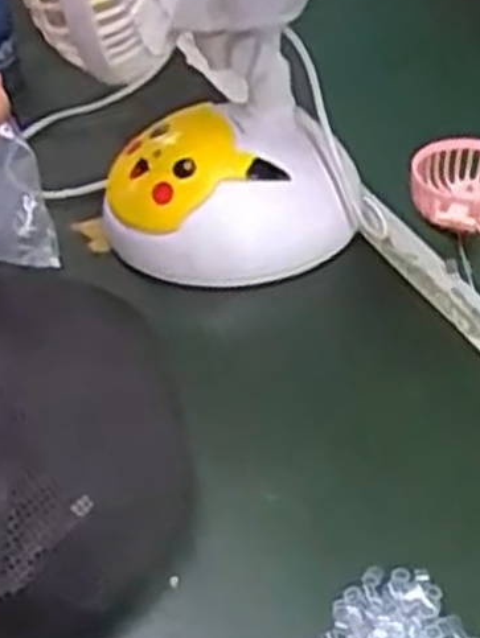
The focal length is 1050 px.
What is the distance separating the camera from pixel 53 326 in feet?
1.87

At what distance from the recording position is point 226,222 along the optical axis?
0.68 meters

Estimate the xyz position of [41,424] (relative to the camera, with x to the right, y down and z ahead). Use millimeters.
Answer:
(-95, 51, 503)

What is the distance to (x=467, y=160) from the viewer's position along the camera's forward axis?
835 millimetres

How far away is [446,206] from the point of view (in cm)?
77.2

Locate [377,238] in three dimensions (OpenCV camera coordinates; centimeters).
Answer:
(9.4, -5.3, 73.6)

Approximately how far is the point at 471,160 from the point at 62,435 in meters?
0.46

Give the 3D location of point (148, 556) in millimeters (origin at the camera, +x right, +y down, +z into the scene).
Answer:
(-44, 113, 491)

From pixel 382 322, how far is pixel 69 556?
291 mm

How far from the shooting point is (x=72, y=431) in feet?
1.67

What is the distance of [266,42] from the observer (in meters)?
0.67

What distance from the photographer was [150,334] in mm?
610

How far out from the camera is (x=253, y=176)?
0.69 metres

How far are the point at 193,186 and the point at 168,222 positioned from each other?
0.03m

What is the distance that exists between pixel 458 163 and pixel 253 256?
0.776 ft

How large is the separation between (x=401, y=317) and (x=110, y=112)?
1.011 feet

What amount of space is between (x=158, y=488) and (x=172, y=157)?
25.8cm

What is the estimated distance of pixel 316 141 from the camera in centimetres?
73.5
